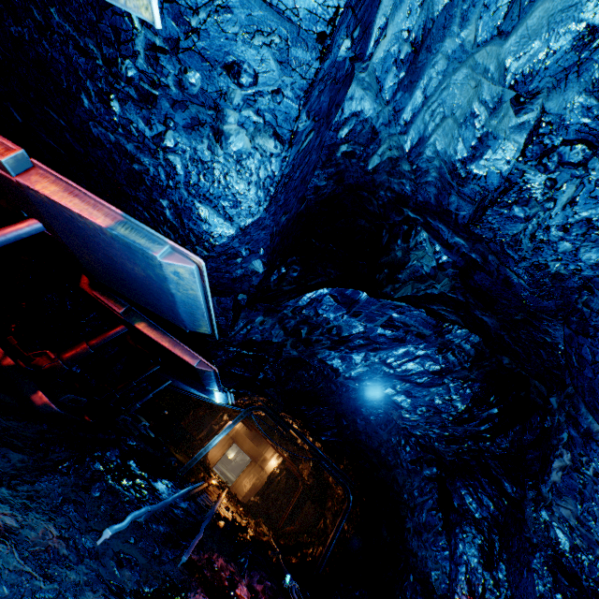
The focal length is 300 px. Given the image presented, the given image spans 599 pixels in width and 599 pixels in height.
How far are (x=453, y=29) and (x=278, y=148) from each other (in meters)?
1.29

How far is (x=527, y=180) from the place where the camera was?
7.41 ft

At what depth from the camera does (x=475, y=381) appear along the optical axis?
398cm

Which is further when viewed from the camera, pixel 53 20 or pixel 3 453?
pixel 3 453

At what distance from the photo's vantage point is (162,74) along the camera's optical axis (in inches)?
63.0

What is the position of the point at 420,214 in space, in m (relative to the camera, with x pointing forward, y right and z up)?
(3.47, 1.41, 0.98)

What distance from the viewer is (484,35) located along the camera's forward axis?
5.71 feet

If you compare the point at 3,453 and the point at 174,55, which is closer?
the point at 174,55

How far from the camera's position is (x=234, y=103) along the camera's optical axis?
1.64 metres

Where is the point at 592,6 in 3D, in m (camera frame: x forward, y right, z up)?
(1.45, 1.42, 1.42)

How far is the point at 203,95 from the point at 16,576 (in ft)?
10.8

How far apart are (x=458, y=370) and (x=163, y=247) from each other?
153 inches

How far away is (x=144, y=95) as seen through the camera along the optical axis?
1.76 m

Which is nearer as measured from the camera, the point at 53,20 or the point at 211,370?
the point at 53,20

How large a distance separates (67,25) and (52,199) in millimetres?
1545

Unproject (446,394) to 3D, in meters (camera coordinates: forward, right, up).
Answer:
(4.04, 1.99, -1.28)

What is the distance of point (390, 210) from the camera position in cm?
378

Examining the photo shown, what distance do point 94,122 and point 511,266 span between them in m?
3.70

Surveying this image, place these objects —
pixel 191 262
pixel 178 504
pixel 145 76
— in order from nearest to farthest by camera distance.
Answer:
pixel 145 76 → pixel 191 262 → pixel 178 504

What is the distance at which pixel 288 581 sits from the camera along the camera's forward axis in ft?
23.2

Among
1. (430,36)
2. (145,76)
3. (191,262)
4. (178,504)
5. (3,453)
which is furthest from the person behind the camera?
(178,504)

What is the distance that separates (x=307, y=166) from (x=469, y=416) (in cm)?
369

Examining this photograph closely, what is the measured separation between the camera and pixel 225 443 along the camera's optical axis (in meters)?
21.8
